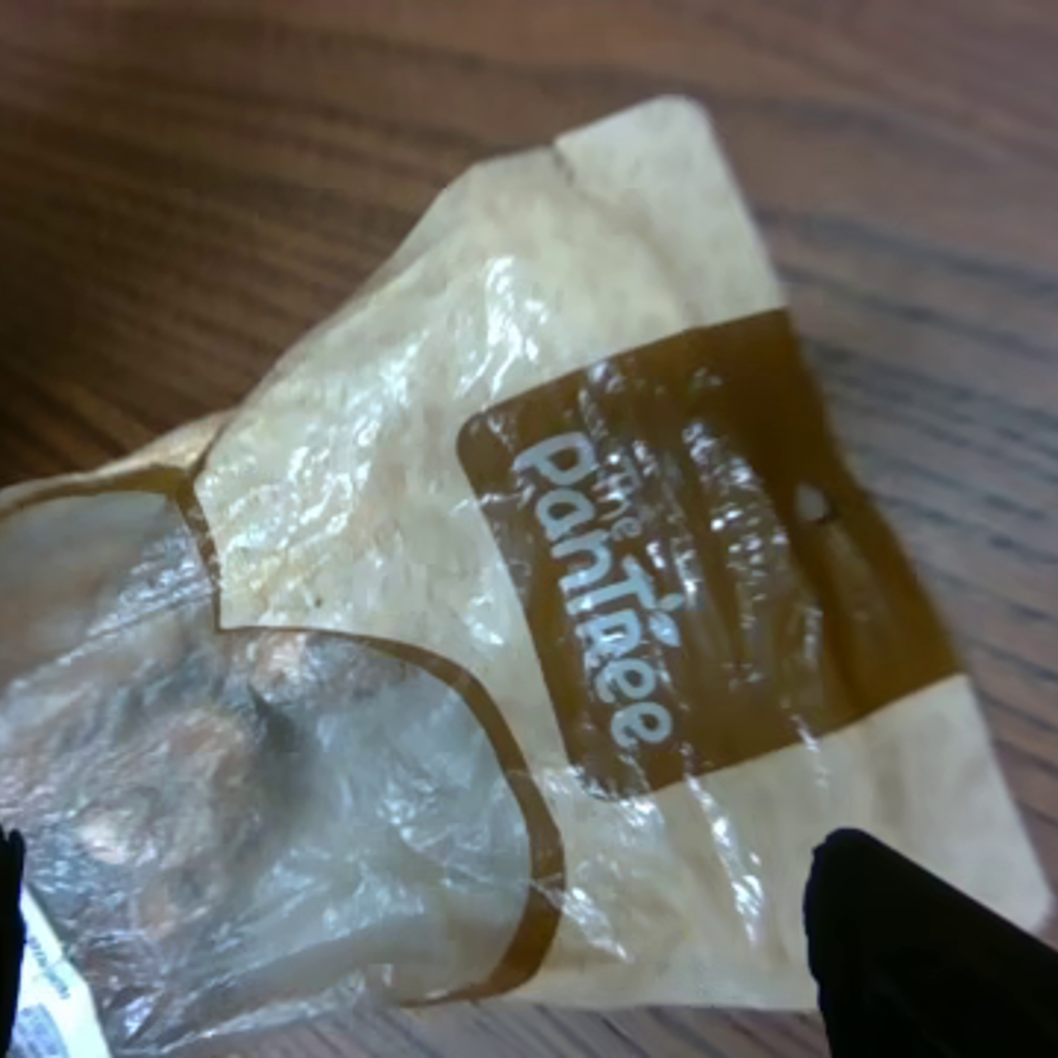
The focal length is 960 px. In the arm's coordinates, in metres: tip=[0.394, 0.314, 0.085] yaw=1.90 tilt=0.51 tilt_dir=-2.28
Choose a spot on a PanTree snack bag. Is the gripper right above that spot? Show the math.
PanTree snack bag: pixel (424, 680)
Where the gripper would land: (551, 734)
Gap right in the image ≈ -0.022 m
Gap up in the image ≈ 0.009 m
Image right, in the arm's axes = (cos(yaw), sin(yaw)) = (cos(1.90), sin(1.90)) = (-0.323, 0.946)
Image up, in the arm's axes = (-sin(yaw), cos(yaw)) = (-0.946, -0.323)
Move = gap right · image right + gap up · image up = -0.022 · (-0.323, 0.946) + 0.009 · (-0.946, -0.323) = (-0.001, -0.024) m
New position = tip + move = (0.394, 0.314) + (-0.001, -0.024) = (0.393, 0.290) m
Distance to move = √((-0.001)² + (-0.024)²) = 0.024 m
Lined up (within 0.02 m)? 0.024 ≥ 0.02, so no
